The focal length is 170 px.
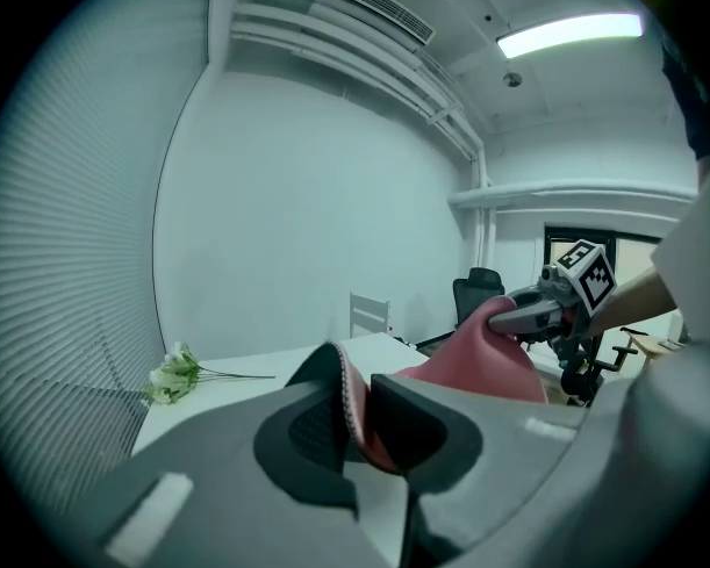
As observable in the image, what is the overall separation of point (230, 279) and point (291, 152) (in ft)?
3.255

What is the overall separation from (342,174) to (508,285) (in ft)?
7.942

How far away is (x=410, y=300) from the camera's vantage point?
72.22 inches

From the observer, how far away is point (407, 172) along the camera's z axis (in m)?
1.652

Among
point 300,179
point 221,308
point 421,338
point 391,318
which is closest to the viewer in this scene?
point 221,308

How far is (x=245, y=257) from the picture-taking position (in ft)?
3.374

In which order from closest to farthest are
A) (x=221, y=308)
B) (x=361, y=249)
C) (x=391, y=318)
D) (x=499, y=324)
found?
(x=499, y=324), (x=221, y=308), (x=361, y=249), (x=391, y=318)

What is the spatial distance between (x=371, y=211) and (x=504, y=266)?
198.1cm

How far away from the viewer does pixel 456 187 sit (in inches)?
84.10

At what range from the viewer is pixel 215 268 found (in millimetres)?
925

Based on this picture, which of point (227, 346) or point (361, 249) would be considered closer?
point (227, 346)

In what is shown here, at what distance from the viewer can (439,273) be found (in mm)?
2068

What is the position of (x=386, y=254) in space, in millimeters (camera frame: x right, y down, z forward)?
(292, -272, 1610)

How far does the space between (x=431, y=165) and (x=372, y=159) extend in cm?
95.6

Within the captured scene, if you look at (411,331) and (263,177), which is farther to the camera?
(411,331)

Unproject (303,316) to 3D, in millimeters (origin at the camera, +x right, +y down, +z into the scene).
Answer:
(-383, 243, 1276)

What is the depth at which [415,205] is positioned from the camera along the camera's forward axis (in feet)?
5.732

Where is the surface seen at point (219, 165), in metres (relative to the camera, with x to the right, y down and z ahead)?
(-0.884, -0.771, 0.852)

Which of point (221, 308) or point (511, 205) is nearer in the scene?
point (221, 308)

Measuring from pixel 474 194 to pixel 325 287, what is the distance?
6.831 ft

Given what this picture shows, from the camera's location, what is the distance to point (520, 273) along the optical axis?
177.4cm

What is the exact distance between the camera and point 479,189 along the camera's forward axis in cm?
171.2

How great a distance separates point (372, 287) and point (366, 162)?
114.7 cm
